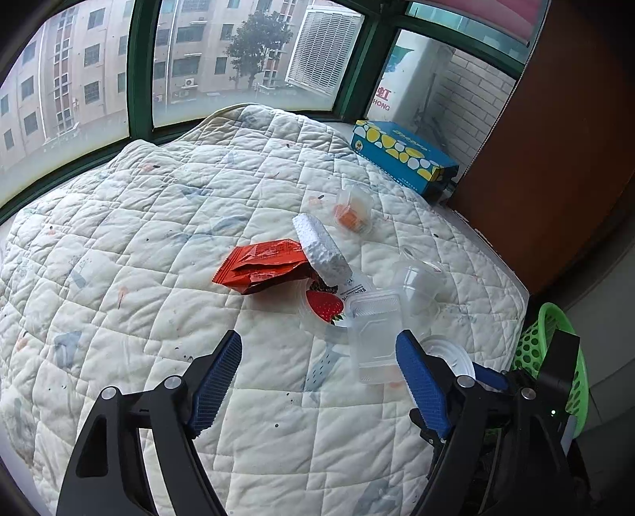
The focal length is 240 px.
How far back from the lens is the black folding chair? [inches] I can't see the black folding chair here.
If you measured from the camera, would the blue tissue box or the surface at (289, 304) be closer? The surface at (289, 304), by the look of it.
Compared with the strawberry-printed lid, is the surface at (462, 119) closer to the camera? No
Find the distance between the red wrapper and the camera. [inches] Somewhere near 9.0 in.
